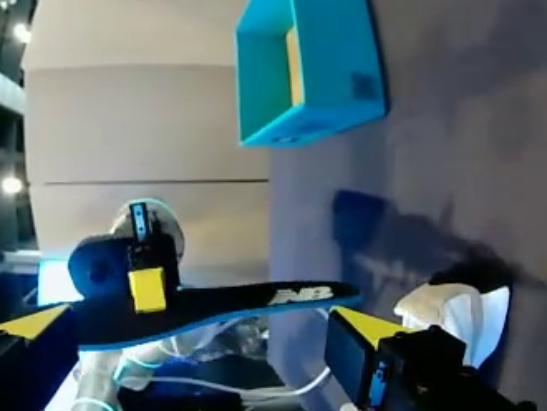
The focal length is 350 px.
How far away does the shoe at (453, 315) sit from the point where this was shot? 11.2in, roughly.
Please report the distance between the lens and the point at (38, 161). Maybe 65.3in.
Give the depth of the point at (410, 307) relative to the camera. It's roughly 11.8in from the lens.
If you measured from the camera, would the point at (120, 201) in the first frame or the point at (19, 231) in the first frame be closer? The point at (120, 201) in the first frame is closer to the camera.
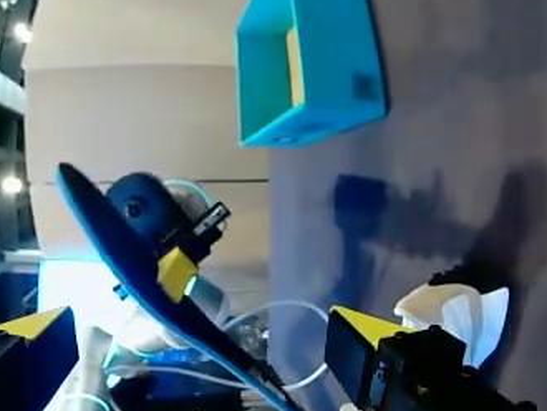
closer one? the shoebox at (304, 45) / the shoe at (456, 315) Looks like the shoe.
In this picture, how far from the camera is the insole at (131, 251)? 8.4in, roughly.
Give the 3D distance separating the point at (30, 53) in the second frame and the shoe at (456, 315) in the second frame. Looks like 83.6in.
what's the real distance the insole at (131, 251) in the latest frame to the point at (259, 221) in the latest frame 77.2in or so.
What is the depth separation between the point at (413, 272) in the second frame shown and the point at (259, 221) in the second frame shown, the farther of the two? Looks like 67.5in.
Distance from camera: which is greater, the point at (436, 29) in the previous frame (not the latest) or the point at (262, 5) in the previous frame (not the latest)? The point at (262, 5) in the previous frame (not the latest) is further away.
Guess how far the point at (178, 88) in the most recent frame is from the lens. It's about 70.0in away.
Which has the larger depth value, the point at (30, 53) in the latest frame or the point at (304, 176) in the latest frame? The point at (30, 53) in the latest frame is more distant.
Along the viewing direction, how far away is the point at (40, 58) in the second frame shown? 58.0in or so.
